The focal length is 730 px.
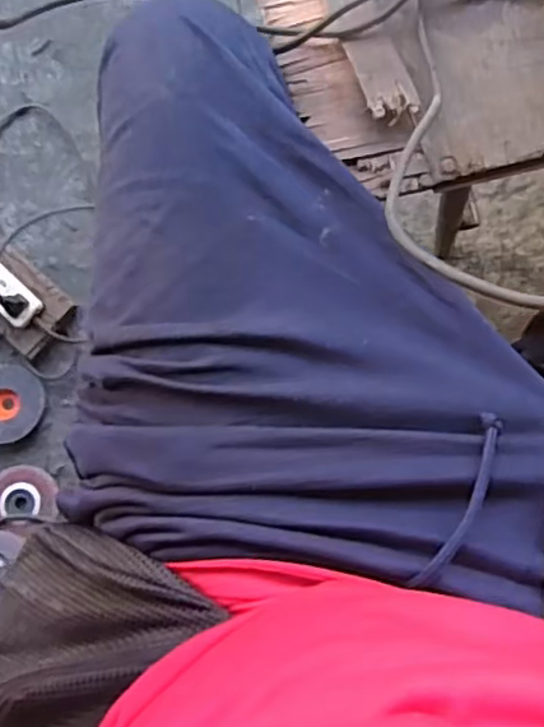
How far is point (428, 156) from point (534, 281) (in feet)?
1.37

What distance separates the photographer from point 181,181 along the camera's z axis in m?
0.42

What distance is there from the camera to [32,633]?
44.2 centimetres

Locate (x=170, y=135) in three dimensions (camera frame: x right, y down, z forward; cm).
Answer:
(-6.0, -13.7, 43.1)

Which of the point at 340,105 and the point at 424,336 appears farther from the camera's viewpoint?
the point at 340,105

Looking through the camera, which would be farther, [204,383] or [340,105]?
[340,105]

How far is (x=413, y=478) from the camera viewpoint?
1.295 feet

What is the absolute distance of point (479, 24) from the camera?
19.03 inches

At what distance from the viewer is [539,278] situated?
0.86m

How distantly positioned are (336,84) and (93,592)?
1.209 feet

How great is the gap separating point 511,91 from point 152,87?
241 millimetres

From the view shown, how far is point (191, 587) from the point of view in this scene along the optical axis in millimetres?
394

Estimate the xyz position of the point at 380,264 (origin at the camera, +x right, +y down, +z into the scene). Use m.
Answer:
(0.066, -0.061, 0.434)

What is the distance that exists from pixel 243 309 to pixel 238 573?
14.1 centimetres

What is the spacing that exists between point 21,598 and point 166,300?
0.19 meters

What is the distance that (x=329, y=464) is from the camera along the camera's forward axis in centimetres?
39.5

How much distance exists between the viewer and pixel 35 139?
0.99 metres

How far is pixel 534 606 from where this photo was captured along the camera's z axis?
0.36 meters

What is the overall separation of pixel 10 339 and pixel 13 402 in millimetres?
82

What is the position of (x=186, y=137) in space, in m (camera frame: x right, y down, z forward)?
(-0.050, -0.136, 0.429)
